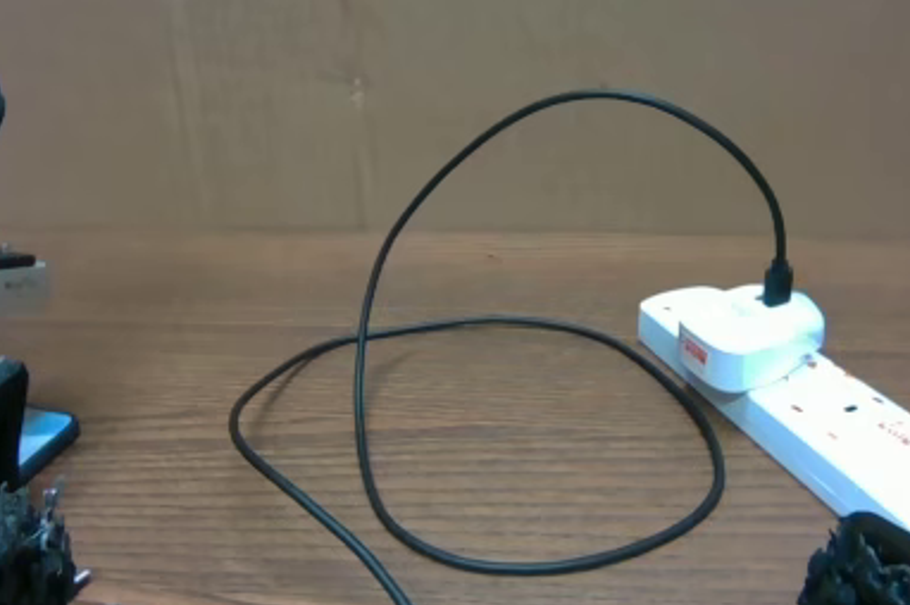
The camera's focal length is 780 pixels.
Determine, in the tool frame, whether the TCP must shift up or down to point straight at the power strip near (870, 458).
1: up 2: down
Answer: 2: down
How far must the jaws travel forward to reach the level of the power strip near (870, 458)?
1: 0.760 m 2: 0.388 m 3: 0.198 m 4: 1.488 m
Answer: 3: 0.198 m
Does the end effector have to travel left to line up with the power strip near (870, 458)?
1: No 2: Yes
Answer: 1: No
